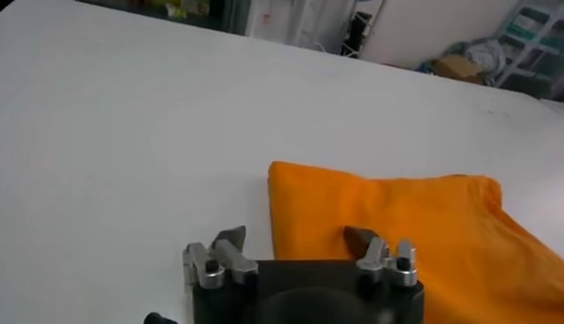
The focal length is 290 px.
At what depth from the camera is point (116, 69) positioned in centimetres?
34.7

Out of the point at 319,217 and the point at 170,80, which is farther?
the point at 170,80

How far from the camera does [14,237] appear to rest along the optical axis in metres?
0.18

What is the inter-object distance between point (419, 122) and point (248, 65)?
0.970 ft

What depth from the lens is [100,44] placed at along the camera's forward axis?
378 millimetres

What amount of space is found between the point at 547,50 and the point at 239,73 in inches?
114.39

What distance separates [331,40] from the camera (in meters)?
2.00

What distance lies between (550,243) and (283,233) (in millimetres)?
335

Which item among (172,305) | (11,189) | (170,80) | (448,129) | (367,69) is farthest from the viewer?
(367,69)

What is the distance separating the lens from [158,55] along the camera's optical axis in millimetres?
400

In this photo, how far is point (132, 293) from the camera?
6.96 inches

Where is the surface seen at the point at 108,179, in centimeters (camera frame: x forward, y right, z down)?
(23.2, -14.2, 1.2)

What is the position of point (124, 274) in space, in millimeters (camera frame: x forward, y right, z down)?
(184, -102, 70)

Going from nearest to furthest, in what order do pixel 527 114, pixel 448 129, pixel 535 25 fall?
pixel 448 129 < pixel 527 114 < pixel 535 25

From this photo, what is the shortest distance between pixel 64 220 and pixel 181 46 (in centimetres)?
32.9

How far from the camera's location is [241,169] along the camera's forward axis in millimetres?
283

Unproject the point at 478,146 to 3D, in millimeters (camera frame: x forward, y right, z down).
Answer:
(483, 326, -30)

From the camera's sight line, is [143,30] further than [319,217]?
Yes

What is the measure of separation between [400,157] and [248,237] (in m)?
0.25

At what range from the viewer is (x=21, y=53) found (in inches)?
12.48

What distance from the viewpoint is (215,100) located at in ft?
1.18

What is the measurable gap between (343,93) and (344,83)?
44 mm
